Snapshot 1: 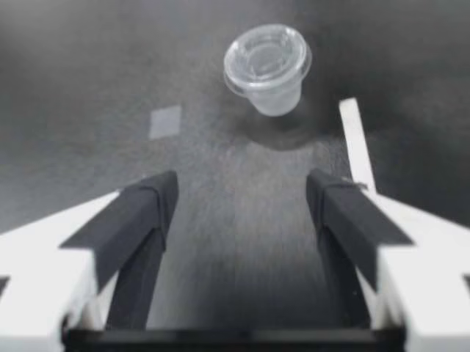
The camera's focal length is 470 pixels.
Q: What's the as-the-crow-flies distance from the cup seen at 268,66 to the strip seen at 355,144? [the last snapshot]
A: 5.8cm
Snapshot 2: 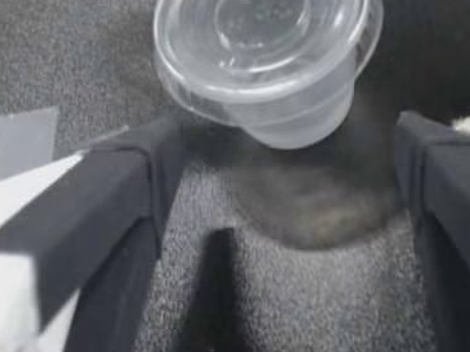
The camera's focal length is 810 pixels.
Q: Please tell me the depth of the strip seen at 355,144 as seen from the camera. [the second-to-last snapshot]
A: 23.2cm
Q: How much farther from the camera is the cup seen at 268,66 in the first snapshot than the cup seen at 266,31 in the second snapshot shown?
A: 8.8cm
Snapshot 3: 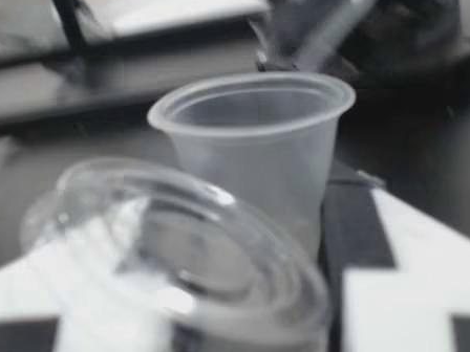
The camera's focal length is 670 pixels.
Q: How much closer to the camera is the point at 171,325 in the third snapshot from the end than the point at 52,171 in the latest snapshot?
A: 31.9cm
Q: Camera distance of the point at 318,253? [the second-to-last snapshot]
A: 16.0cm
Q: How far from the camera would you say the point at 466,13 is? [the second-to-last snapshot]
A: 17.6cm
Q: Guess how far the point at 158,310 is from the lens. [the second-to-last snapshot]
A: 16.3cm
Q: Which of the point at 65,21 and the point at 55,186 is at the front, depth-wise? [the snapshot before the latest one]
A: the point at 55,186
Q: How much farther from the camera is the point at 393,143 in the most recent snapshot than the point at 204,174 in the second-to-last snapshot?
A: 26.0cm
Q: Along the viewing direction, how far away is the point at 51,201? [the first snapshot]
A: 26.6cm
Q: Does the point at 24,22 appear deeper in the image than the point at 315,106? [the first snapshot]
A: yes
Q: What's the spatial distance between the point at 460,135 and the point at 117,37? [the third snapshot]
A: 43.6cm
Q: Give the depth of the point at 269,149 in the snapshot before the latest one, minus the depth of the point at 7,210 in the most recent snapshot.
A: -31.3cm
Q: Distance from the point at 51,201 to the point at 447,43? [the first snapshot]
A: 23.5cm
